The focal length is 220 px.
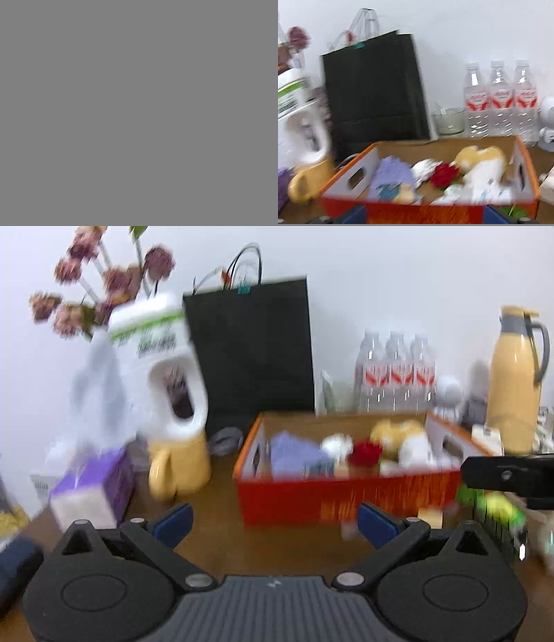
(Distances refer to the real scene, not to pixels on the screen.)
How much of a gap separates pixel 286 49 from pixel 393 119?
1.153 feet

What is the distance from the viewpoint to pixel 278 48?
47.0 cm

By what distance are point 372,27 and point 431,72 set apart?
21.2 cm

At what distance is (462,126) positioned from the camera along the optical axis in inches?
20.97

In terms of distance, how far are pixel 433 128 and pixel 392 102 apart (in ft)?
0.489

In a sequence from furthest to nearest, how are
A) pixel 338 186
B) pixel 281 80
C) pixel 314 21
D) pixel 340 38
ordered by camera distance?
1. pixel 314 21
2. pixel 340 38
3. pixel 281 80
4. pixel 338 186

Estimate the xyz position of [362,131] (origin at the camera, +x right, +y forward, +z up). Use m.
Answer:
(-0.138, 0.547, -0.049)

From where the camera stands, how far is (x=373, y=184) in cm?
41.7

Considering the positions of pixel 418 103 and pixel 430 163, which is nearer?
pixel 430 163

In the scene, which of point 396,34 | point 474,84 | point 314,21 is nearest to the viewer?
point 396,34

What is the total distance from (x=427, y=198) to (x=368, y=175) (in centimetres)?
15.4

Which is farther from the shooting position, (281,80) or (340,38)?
(340,38)

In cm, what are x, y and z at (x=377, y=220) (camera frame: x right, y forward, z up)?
(-5.5, 27.0, -15.0)

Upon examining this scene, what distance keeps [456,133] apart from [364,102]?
246 millimetres

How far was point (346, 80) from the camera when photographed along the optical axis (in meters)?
0.535

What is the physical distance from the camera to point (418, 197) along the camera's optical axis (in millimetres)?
339

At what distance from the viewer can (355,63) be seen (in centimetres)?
51.9

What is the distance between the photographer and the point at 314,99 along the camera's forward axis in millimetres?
435

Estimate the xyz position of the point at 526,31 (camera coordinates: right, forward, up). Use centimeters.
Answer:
(27.1, 47.0, 21.8)

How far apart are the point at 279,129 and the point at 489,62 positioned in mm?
513

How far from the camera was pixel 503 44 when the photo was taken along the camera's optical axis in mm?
498

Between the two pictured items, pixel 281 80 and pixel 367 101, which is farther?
pixel 367 101

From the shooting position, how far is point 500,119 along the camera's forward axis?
496 millimetres
